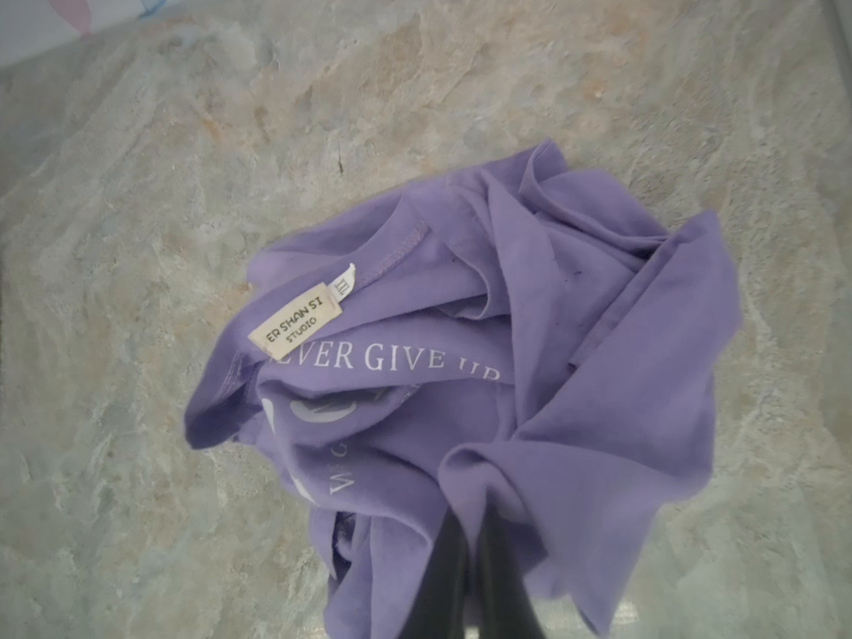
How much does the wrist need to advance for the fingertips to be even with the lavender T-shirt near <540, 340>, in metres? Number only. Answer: 0.068
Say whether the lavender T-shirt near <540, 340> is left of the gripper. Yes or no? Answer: No.
